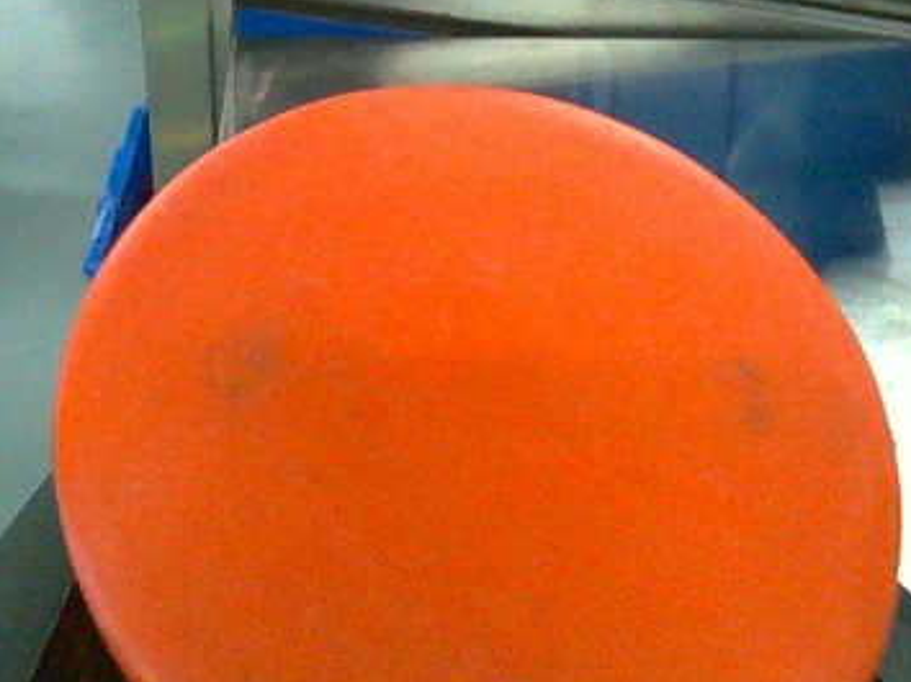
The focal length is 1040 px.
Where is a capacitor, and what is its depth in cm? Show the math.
Location: (477, 443)
Edge pixels: (55, 438), (891, 438)
Apparent size = 891 − 55 = 836 px
True size ≈ 5.2 cm
Depth = focal length × true size / apparent size = 1040 × 5.2 / 836 = 6.5 cm
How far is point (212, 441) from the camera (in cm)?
6.2
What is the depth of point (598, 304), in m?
0.063
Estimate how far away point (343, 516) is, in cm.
6.1
